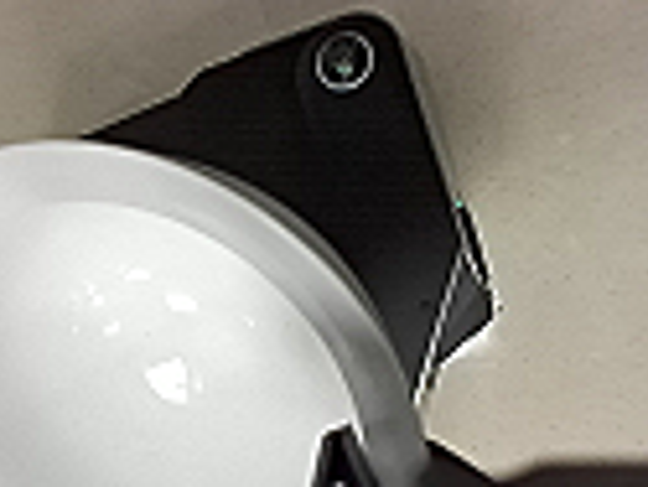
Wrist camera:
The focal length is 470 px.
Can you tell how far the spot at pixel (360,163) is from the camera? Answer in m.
~0.420 m
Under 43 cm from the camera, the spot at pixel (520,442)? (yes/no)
no
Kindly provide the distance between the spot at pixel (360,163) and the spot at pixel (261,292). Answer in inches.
~10.7 in
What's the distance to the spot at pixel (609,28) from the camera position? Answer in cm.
~64.7 cm
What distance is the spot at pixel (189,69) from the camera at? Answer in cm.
~79.4 cm
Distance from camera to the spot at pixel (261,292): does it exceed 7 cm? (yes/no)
yes
